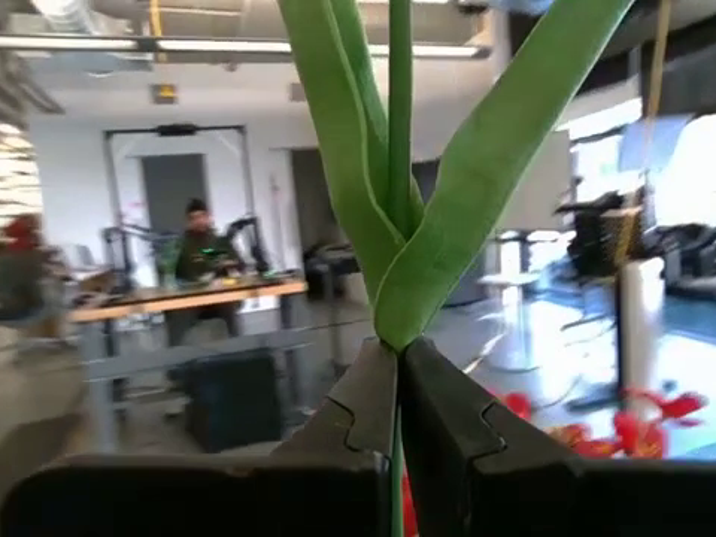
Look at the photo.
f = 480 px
1. Please compare the point at (576, 172) and the long leaves located at (382, 178) and say which is nearer to the camera. Tell me briefly.
Closer: the long leaves located at (382, 178)
2. The point at (336, 260) is how far from the camera? Tell me briefly.
About 311 cm.
3. Is the point at (440, 503) more distant from the camera than 4.5 cm?
yes
4. Under 22 cm from the camera, the point at (533, 140)?
yes
5. distance camera the point at (225, 394)
Tell me briefly.
About 266 cm from the camera.
6. Is the camera closer to the point at (112, 355) than to the point at (715, 190)?
yes
7. Checking: how far is the point at (576, 172) from the long leaves located at (382, 178)? Tell me briefly.
Best guess: 444 cm.
